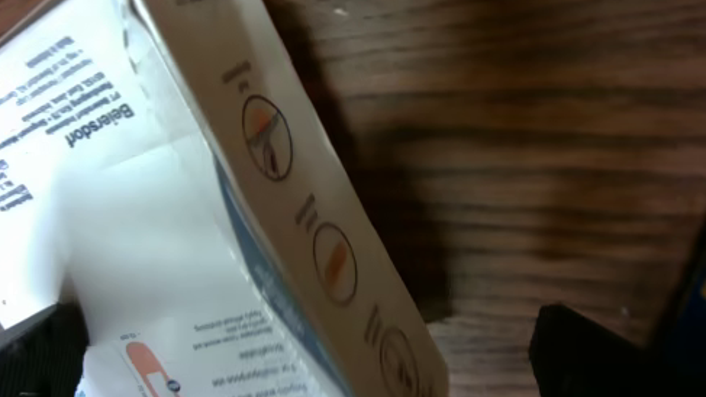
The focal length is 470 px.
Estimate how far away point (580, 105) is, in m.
0.095
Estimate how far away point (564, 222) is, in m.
0.105
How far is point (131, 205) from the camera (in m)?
0.079
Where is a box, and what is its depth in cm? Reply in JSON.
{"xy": [113, 170], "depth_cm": 7.8}
